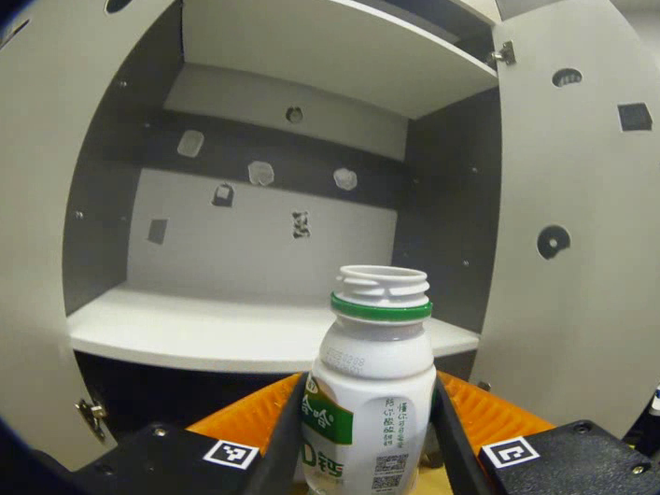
[request] What is the direct line distance between the spot at [533, 335] and the spot at [367, 329] in mm?
[reply] 285 mm
[request] What's the straight distance from the spot at [150, 198] over to the spot at [382, 405] in mm?
[reply] 488 mm
[request] depth of the spot at [160, 81]
Give it in mm.
[reply] 340 mm
[request] dist the spot at [332, 207] to the spot at [209, 361] in mm?
[reply] 387 mm
[request] How much more distant from the viewpoint is the spot at [150, 198] than the spot at [209, 361] in mm?
[reply] 204 mm
[request] How far away from the viewer does the spot at [533, 335] sit in mm?
[reply] 266 mm
[request] Estimate depth: the spot at [332, 207]. Give it in mm.
[reply] 541 mm
[request] How far is the spot at [382, 405] from me, looking through this camera in mm?
[reply] 89 mm
